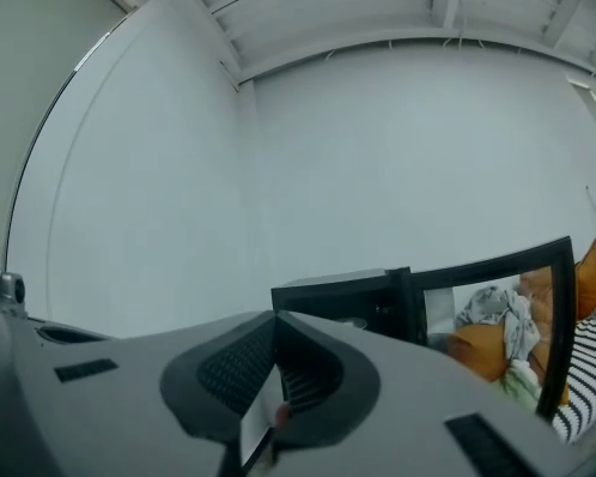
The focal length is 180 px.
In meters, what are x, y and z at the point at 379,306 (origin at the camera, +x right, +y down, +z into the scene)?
(0.243, 0.200, 0.503)

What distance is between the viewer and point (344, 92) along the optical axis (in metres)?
1.082

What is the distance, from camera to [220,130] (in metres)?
0.962

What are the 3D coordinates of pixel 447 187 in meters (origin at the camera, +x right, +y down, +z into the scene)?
(0.848, -0.271, 0.852)

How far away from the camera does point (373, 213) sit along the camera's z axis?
3.088 feet

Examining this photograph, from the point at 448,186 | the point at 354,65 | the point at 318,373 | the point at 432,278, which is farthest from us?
the point at 354,65

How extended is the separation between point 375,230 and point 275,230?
556 millimetres

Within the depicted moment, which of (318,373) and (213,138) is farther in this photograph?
(213,138)

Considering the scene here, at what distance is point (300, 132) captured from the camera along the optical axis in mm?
1116

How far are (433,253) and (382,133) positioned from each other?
76.1 centimetres

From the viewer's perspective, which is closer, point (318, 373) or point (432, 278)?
point (318, 373)

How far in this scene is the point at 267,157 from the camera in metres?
1.150

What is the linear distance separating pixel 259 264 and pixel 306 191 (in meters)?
0.515

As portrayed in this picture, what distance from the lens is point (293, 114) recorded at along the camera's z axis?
1150mm

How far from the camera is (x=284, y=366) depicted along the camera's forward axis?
9.4 centimetres

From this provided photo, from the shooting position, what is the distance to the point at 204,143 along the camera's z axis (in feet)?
2.624

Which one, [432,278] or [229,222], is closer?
[432,278]

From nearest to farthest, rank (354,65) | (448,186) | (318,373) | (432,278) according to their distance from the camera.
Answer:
1. (318,373)
2. (432,278)
3. (448,186)
4. (354,65)

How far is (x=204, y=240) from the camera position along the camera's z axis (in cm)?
73.1

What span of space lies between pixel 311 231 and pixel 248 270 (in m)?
0.431

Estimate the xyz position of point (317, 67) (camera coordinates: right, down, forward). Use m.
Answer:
(0.200, -1.440, 1.169)

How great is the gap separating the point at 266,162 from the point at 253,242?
0.553 meters

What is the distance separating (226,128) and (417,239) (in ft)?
4.387
